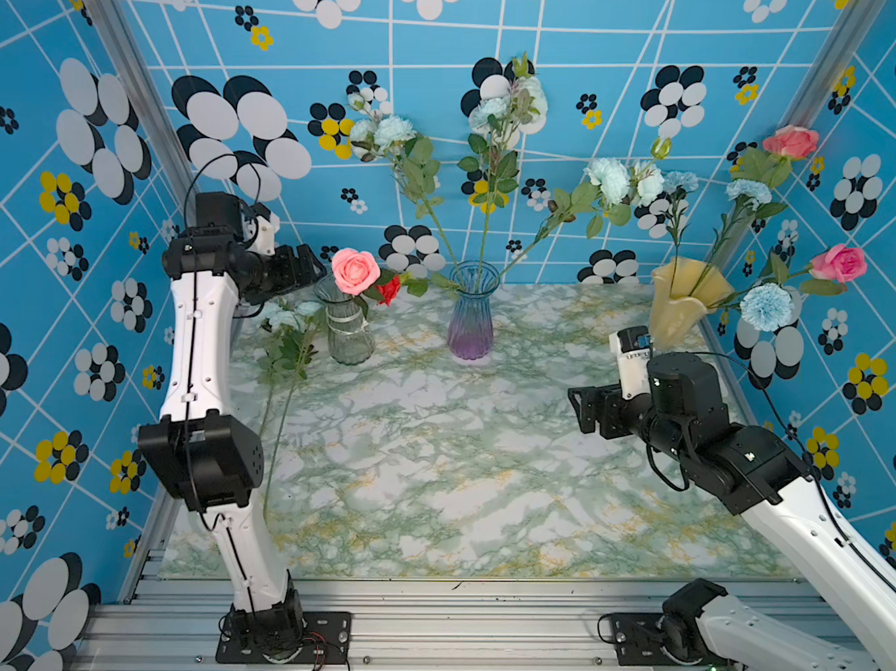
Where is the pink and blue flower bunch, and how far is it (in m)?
(765, 290), 0.743 m
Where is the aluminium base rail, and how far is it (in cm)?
(416, 645), 75.3 cm
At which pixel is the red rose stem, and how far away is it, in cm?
(420, 286), 88.4 cm
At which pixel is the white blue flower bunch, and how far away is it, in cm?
(610, 189), 75.2 cm
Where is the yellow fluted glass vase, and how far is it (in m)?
(682, 291), 1.001 m
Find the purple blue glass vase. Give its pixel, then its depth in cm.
(472, 324), 107.7 cm
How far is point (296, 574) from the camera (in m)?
0.816
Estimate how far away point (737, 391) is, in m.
1.095
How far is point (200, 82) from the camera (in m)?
0.875
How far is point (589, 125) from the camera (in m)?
0.945
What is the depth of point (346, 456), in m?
0.951
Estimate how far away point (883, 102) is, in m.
0.745
